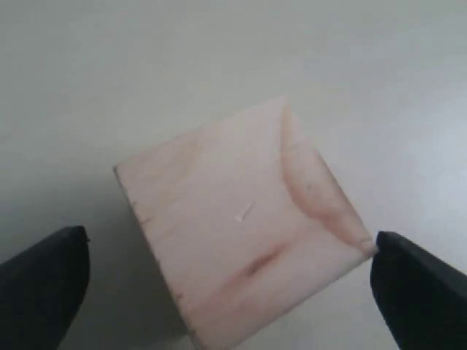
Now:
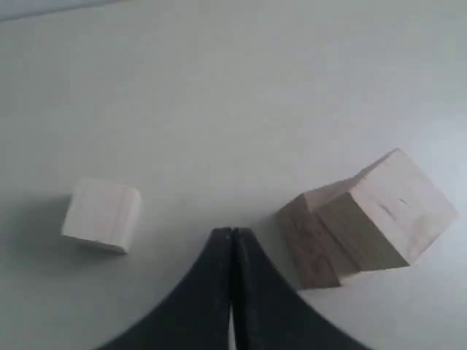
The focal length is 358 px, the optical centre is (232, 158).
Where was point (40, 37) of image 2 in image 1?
out of view
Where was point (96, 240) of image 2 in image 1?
out of view
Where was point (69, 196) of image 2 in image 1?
out of view
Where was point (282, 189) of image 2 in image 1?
out of view
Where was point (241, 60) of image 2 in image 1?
[270, 68]
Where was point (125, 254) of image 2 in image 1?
out of view
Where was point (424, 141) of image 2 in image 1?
out of view
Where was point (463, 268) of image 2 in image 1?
out of view
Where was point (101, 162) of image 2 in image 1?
out of view
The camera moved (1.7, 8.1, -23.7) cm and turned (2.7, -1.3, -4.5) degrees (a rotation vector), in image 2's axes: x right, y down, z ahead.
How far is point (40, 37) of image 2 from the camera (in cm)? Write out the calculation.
Match in image 1: out of view, so can't triangulate
Depth by eye ≈ 39.2 cm
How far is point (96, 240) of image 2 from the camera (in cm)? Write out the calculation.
Match in image 1: out of view, so can't triangulate
Depth by eye ≈ 28.7 cm
